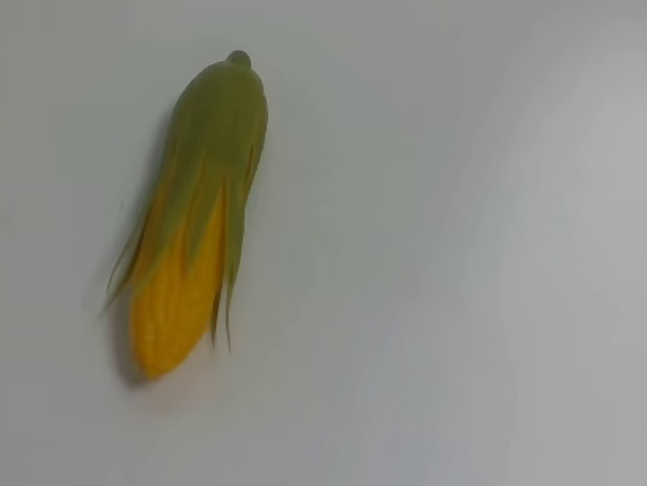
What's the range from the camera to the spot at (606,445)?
420 mm
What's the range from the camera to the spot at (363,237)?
478 mm
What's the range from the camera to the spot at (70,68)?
529 mm
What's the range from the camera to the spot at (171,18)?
563 mm
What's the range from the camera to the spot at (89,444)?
400 mm
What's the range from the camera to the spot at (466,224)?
489 mm
